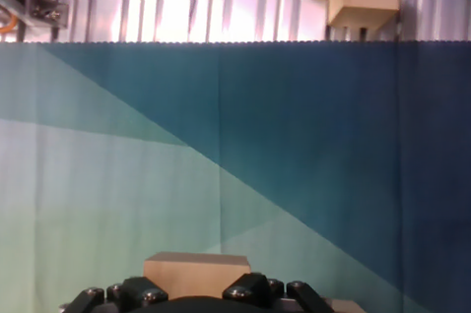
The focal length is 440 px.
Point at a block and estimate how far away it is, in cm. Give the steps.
Position in the image: (363, 5)
Edges: (328, 7), (398, 7)
Span in the image = 398 - 328 = 70 px
Actual span: about 7.6 cm
Distance = focal length * actual span / span in the image = 440 * 7.6 / 70 = 47.8 cm
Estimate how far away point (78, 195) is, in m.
0.52
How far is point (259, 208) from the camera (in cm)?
51.2
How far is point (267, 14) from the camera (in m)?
0.52
